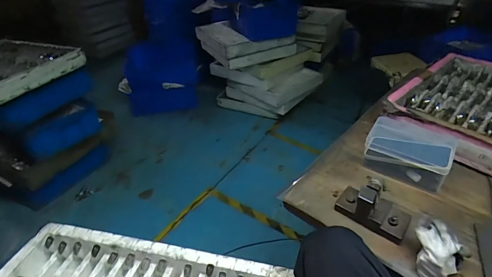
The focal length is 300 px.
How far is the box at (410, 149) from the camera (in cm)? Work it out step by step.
Endpoints: (365, 138), (451, 167)
True size ≈ 21.9 cm
Apparent size = sqrt((451 - 365)^2 + (167 - 138)^2) = 91 px
Distance from the camera = focal length * true size / apparent size = 300 * 21.9 / 91 = 72.2 cm
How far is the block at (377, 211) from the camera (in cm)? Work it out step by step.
Endpoints: (343, 191), (407, 228)
True size ≈ 14.4 cm
Apparent size = sqrt((407 - 343)^2 + (228 - 191)^2) = 74 px
Distance from the camera = focal length * true size / apparent size = 300 * 14.4 / 74 = 58.4 cm
